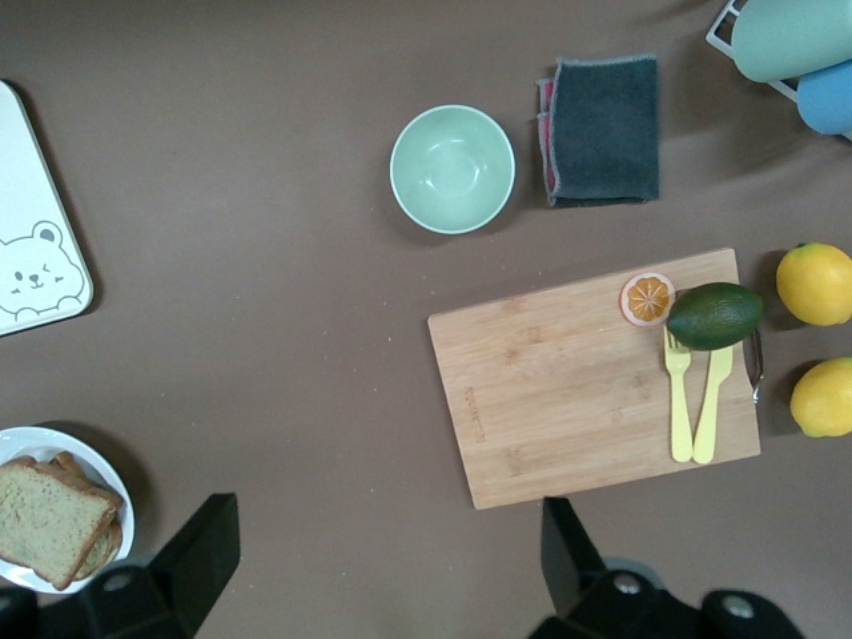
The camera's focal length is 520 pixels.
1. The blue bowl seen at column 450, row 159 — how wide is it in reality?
12.0 centimeters
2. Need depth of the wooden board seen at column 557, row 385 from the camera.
57.0 centimeters
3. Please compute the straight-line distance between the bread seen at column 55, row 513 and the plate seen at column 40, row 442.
8.7 centimeters
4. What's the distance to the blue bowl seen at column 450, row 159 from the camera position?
52.8 centimeters
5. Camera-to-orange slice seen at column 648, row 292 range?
54.0 centimeters
